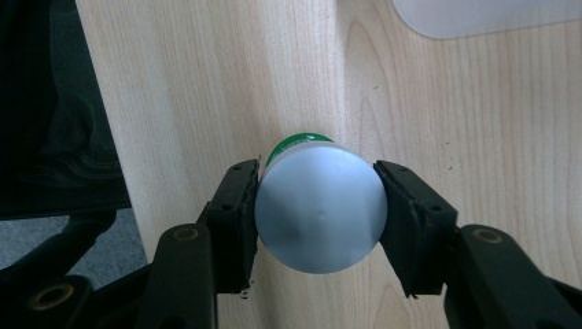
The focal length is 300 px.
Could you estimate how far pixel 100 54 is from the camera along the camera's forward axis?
5.77 inches

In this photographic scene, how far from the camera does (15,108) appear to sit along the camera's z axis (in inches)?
8.66

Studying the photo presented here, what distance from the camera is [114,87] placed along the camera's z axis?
0.149 meters

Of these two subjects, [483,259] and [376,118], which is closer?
[483,259]

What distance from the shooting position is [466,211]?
16.7cm

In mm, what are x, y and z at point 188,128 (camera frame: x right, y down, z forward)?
(-53, -19, 154)

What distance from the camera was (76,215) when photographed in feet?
1.325

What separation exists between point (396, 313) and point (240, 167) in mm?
141

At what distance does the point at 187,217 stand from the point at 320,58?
0.360 ft

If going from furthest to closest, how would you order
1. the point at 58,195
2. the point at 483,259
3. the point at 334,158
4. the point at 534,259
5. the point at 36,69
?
the point at 58,195
the point at 36,69
the point at 534,259
the point at 334,158
the point at 483,259

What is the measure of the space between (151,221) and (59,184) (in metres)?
0.204

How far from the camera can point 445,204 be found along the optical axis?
0.074 meters

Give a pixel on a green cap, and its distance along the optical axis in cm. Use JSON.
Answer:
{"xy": [319, 209], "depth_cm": 8.7}

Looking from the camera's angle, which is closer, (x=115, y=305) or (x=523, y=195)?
(x=115, y=305)

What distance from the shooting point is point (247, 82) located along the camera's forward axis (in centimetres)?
15.1

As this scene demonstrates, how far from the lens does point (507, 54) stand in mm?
153

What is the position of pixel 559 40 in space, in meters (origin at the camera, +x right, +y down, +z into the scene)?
(0.138, -0.064, 0.152)

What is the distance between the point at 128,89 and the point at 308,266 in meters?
0.126
